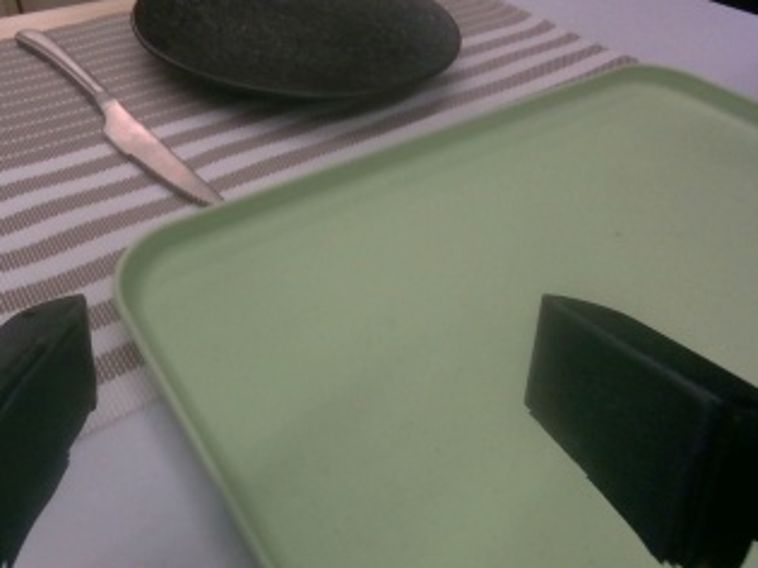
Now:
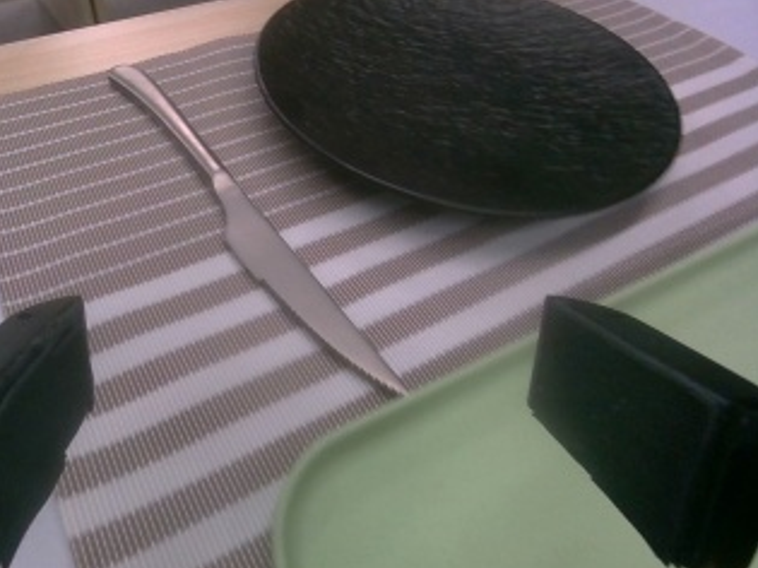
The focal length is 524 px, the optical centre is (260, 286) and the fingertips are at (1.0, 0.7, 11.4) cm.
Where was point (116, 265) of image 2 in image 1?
[14, 154]
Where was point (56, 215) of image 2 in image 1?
out of view
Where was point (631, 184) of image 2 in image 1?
[430, 68]
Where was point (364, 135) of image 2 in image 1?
[218, 62]
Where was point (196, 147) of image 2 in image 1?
[84, 79]
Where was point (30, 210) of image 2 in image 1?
out of view
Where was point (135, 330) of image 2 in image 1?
[25, 189]
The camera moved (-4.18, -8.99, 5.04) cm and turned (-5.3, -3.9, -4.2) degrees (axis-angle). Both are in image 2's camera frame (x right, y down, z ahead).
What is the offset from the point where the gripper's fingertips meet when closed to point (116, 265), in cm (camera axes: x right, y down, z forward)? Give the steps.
Same point in image 1: (14, 154)
Lens distortion: small
Without the rotation = (14, 154) rotated by (5.3, 3.9, 4.2) degrees = (62, 89)
Shift in y = 89 − 265 = -176 px
Pixels from centre = 89 − 286 = -197 px
Depth = (focal length × move down − pixels from centre × move ahead) ÷ shift = (524 × (-8.99) − (-197) × 5.04) ÷ (-176) = (-4710.76 − (-992.88)) ÷ (-176) = -3717.88 ÷ (-176) = 21.1 cm
Right of the camera = (x − centre x) × depth ÷ focal length = (116 − 260) × 21.1 ÷ 524 = -5.8 cm
Down from the camera = (y − centre y) × depth ÷ focal length = (265 − 286) × 21.1 ÷ 524 = -0.8 cm
Offset = (right, down, depth) − fingertips = (-5.8, -0.8, 21.1) − (1.0, 0.7, 11.4) = (-6.8, -1.5, 9.7) cm
Between the fingers? no
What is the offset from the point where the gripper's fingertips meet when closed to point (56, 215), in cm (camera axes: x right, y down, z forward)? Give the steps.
Same point in image 1: out of view, so can't triangulate
Depth ≈ 22.4 cm
Right of the camera = (x − centre x) × depth ÷ focal length = (56 − 260) × 22.4 ÷ 524 = -8.7 cm
Down from the camera = (y − centre y) × depth ÷ focal length = (215 − 286) × 22.4 ÷ 524 = -3.0 cm
Offset = (right, down, depth) − fingertips = (-8.7, -3.0, 22.4) − (1.0, 0.7, 11.4) = (-9.7, -3.7, 11.0) cm
Between the fingers? no
